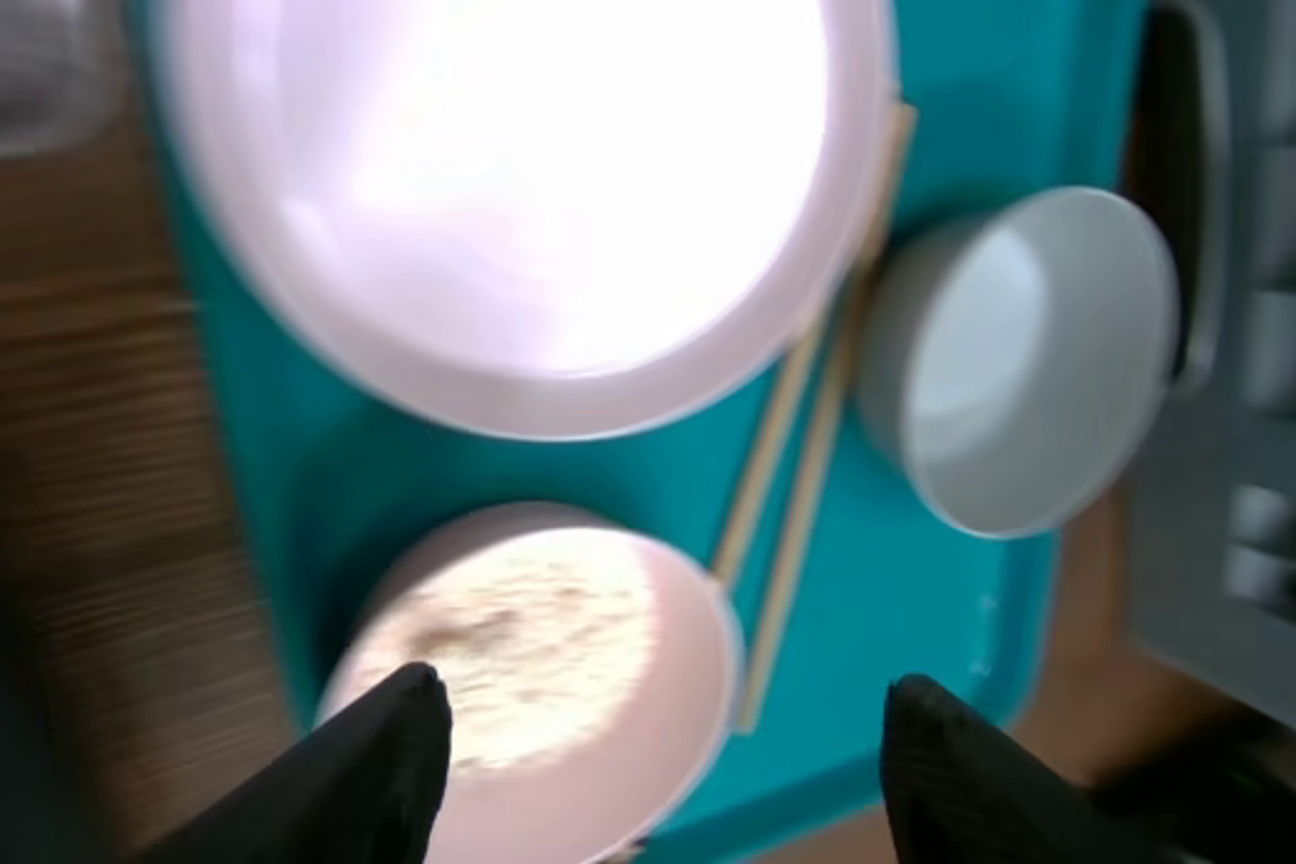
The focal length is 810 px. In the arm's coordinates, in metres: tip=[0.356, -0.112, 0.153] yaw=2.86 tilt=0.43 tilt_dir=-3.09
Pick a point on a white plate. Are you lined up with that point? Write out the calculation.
White plate: at (536, 171)
Where the gripper would land: (456, 393)
Gap right in the picture: about 0.028 m
Gap up in the picture: about 0.058 m
Picture right, in the arm's axes = (cos(yaw), sin(yaw)) = (cos(2.86), sin(2.86)) = (-0.961, 0.278)
Picture up, in the arm's axes = (-sin(yaw), cos(yaw)) = (-0.278, -0.961)
Move = gap right * picture right + gap up * picture up = 0.028 * (-0.961, 0.278) + 0.058 * (-0.278, -0.961) = (-0.043, -0.048) m
Goal = tip + move = (0.356, -0.112) + (-0.043, -0.048) = (0.313, -0.160) m
Distance to move = sqrt((-0.043)^2 + (-0.048)^2) = 0.064 m
Lined up (within 0.02 m)? 0.064 >= 0.02, so no
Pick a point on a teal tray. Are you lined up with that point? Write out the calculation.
Teal tray: at (922, 596)
Where the gripper would land: (456, 393)
Gap right in the picture: about 0.193 m
Gap up in the picture: about -0.116 m
Picture right, in the arm's axes = (cos(yaw), sin(yaw)) = (cos(2.86), sin(2.86)) = (-0.961, 0.278)
Picture up, in the arm's axes = (-sin(yaw), cos(yaw)) = (-0.278, -0.961)
Move = gap right * picture right + gap up * picture up = 0.193 * (-0.961, 0.278) + (-0.116) * (-0.278, -0.961) = (-0.153, 0.165) m
Goal = tip + move = (0.356, -0.112) + (-0.153, 0.165) = (0.203, 0.053) m
Distance to move = sqrt((-0.153)^2 + 0.165^2) = 0.225 m
Lined up (within 0.02 m)? 0.225 >= 0.02, so no
